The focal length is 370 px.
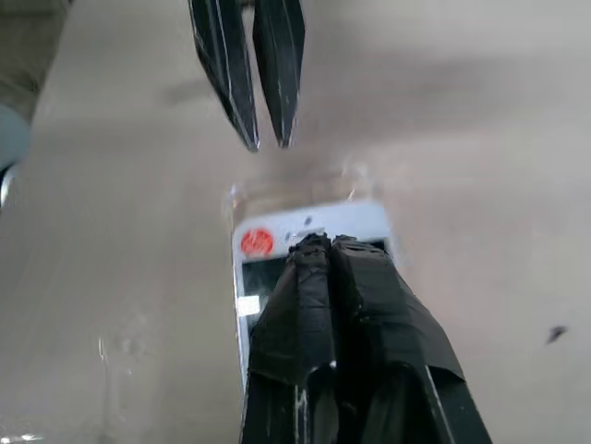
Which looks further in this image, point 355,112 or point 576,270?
point 355,112

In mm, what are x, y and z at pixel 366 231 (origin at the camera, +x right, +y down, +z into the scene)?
(27, 4, 132)

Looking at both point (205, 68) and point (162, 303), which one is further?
point (162, 303)

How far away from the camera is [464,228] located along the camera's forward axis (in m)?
0.14

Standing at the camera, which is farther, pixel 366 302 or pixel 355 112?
pixel 355 112

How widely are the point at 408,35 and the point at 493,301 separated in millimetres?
136

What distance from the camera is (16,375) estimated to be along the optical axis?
13.1cm

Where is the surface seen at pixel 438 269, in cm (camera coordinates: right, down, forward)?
(5.5, 1.8, 13.5)

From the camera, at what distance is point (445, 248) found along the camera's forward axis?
5.47 inches

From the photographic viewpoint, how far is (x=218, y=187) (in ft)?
0.51

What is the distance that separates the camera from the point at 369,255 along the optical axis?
3.03 inches

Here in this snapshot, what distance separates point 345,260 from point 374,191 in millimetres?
82

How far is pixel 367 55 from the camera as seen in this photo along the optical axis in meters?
0.18

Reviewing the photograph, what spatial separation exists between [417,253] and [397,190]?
0.093 feet

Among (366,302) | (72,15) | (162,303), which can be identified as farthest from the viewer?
(72,15)

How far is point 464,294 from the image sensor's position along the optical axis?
130 millimetres

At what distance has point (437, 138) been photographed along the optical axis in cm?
16.0

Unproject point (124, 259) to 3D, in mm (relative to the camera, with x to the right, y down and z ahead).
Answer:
(-67, 15, 146)

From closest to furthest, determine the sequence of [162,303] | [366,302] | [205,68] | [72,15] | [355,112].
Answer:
[366,302] → [205,68] → [162,303] → [355,112] → [72,15]

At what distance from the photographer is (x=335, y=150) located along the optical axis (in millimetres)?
160

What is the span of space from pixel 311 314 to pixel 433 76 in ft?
0.51

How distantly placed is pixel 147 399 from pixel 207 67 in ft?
0.37

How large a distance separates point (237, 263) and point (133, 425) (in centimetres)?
6.5
